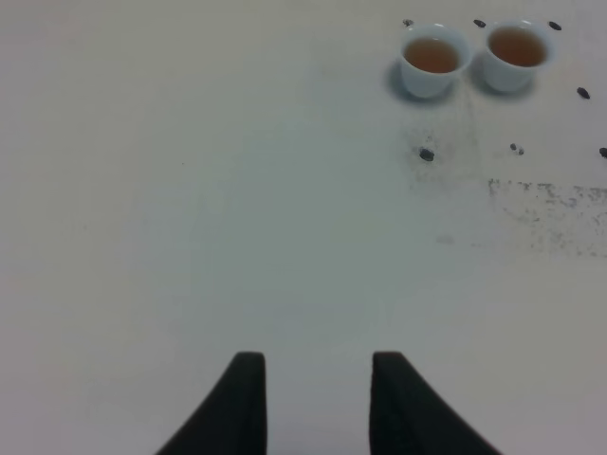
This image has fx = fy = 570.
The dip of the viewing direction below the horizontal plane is 59°.
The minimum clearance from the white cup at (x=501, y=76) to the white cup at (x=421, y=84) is 19 mm.
